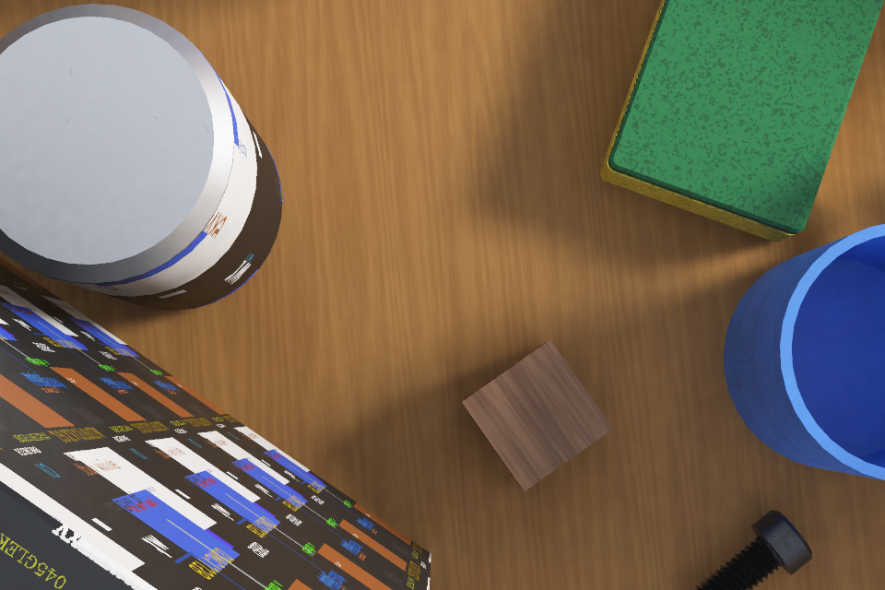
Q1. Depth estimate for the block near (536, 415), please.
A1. About 448 mm.

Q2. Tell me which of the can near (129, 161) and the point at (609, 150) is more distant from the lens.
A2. The point at (609, 150).

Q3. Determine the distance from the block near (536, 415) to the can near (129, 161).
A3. About 147 mm.

